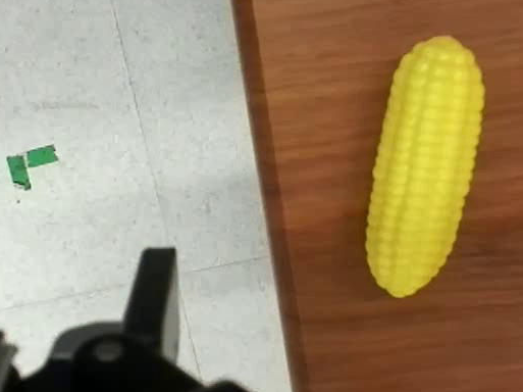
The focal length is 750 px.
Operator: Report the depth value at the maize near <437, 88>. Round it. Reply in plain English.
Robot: Roughly 0.24 m from the viewpoint.
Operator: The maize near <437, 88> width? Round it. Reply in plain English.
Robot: 0.03 m
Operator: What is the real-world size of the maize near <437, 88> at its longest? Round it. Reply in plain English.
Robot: My estimate is 0.09 m.
